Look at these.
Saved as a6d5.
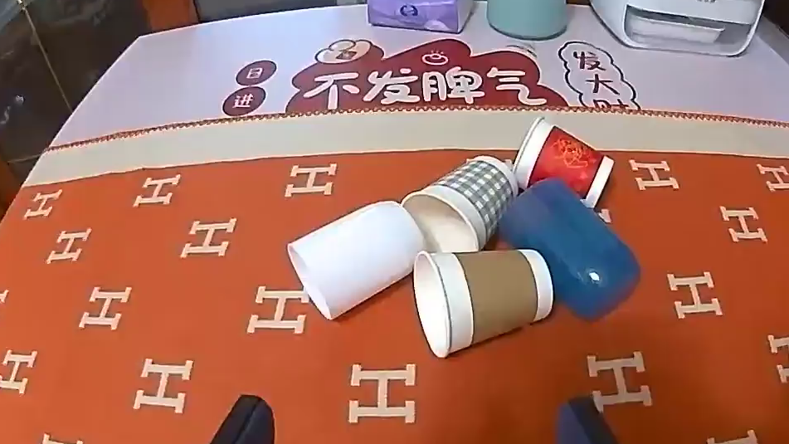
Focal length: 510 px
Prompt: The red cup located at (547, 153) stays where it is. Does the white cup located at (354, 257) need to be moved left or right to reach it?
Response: right

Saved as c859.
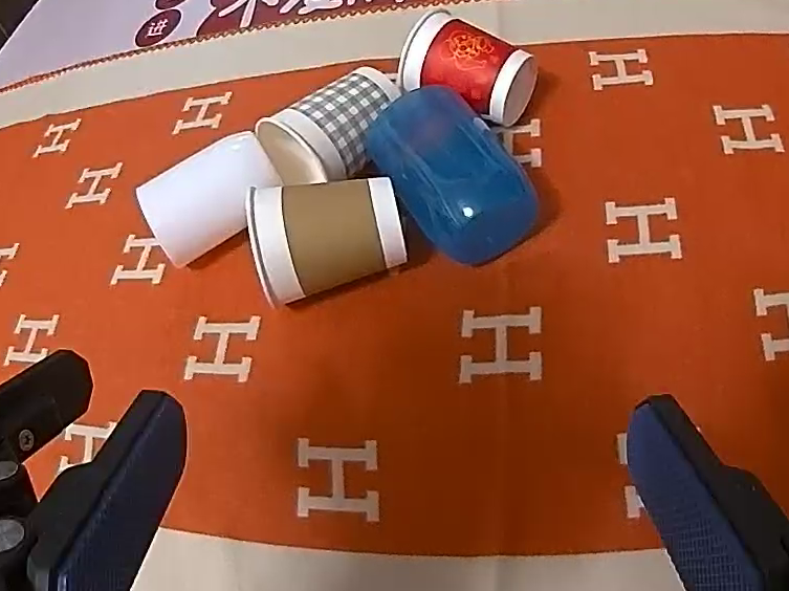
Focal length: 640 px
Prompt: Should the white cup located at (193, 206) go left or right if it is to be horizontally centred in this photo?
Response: right

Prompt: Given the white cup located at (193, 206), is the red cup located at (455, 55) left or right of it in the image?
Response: right

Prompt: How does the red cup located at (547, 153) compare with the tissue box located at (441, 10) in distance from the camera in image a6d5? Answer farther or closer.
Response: closer

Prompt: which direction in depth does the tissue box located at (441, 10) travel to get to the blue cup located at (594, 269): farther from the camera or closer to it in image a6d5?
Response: closer

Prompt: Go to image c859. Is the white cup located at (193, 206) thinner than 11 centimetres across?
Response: yes

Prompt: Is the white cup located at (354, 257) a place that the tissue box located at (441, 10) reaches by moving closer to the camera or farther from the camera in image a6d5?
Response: closer

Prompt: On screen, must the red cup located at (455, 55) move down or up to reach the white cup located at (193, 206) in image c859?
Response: down

